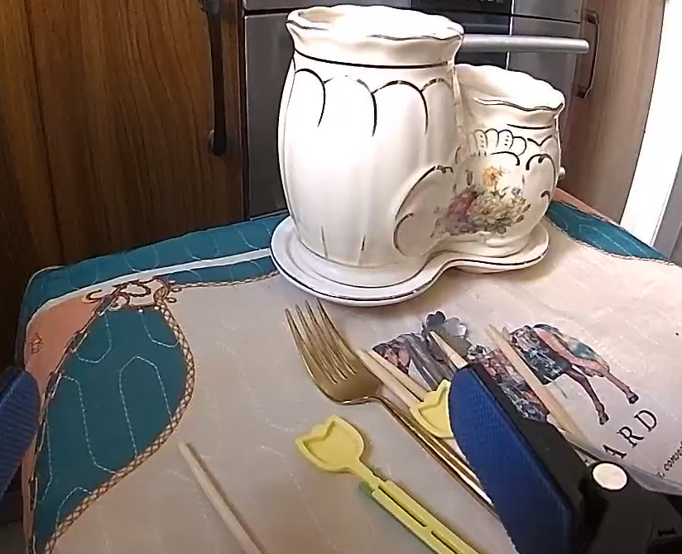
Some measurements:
[request] Depth check: is the spot at (520, 533) in front of the white ceramic two-pot utensil holder located at (412, 154) from the camera's point of view?
[reply] yes
[request] Camera-to-gold fork located at (333, 365) range? I need it in cm. Tell me briefly.
[reply] The gold fork located at (333, 365) sits about 24.9 cm away.
[request] The spot at (328, 490): more than 10 cm from the lens or not?
[reply] yes
[request] What's the distance from my viewpoint to the spot at (88, 241)? I need it in cm. Tell me briefly.
[reply] About 42.7 cm from the camera.
[request] camera to the spot at (323, 60) distance pls
I need it in cm. Tell me briefly.
[reply] The spot at (323, 60) sits about 20.8 cm away.
[request] Find out if the spot at (645, 407) is farther than 10 cm from the camera
[reply] yes
[request] Tell me if the spot at (282, 308) is beyond 20 cm from the camera.
[reply] yes
[request] What's the camera's distance to the spot at (520, 107)? I need it in cm. Tell me briefly.
[reply] Depth: 24.3 cm.
